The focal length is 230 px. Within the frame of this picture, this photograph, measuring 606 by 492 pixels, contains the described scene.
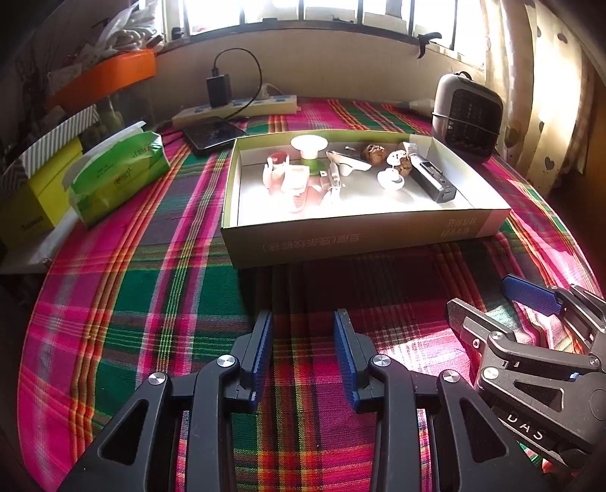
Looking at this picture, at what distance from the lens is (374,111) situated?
0.42 meters

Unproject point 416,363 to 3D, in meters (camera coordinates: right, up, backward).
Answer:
(0.064, -0.060, -0.110)

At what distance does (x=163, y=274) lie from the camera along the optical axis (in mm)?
150

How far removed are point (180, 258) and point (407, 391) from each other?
0.17 m

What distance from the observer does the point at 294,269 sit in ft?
0.50

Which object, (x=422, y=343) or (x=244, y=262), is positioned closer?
(x=422, y=343)

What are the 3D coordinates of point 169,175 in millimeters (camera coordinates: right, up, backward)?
(-162, 100, -240)

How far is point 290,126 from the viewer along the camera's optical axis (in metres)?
0.32

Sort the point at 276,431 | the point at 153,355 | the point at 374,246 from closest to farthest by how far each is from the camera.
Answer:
the point at 276,431, the point at 153,355, the point at 374,246

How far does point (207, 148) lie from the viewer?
26.5cm

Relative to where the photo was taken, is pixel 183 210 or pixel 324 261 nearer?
pixel 324 261

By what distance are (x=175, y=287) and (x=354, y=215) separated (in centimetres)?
12.7

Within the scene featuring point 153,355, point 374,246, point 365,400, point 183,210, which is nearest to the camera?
point 365,400

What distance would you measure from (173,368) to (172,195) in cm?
17.9

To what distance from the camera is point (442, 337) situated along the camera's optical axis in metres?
0.12

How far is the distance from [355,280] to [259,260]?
0.06m

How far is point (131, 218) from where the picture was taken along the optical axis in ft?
0.63

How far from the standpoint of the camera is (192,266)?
0.15m

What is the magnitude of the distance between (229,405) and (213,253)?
118 millimetres

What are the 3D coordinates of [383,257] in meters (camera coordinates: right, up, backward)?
(0.057, 0.000, -0.159)

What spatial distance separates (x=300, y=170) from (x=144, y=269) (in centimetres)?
15.5

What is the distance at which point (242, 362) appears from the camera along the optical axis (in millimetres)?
80

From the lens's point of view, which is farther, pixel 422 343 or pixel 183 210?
pixel 183 210
